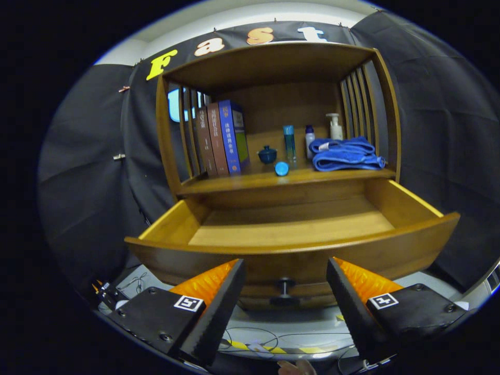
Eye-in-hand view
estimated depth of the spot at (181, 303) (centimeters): 6
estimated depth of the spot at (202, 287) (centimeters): 9
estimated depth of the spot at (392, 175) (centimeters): 29
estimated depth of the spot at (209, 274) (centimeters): 11
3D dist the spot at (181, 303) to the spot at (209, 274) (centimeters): 5
